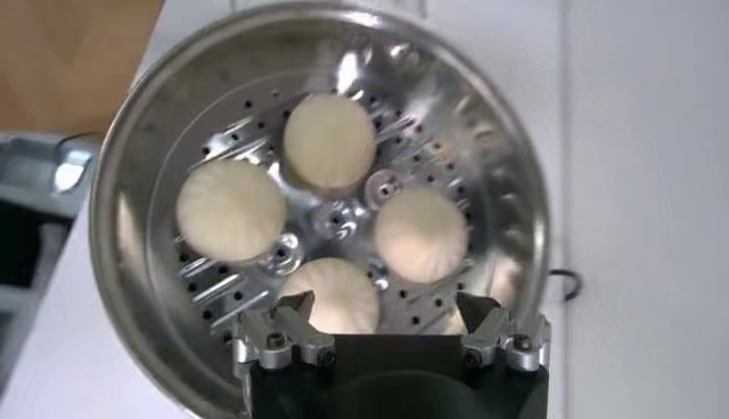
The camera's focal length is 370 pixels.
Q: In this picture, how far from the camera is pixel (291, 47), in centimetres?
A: 30.5 centimetres from the camera.
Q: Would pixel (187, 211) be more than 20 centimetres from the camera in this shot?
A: Yep.
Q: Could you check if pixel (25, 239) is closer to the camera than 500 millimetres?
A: Nope.
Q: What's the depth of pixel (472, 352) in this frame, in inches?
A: Close to 5.8 inches.
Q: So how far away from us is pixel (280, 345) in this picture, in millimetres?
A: About 146 millimetres from the camera.
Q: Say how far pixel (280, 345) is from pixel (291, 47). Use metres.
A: My estimate is 0.248 metres.
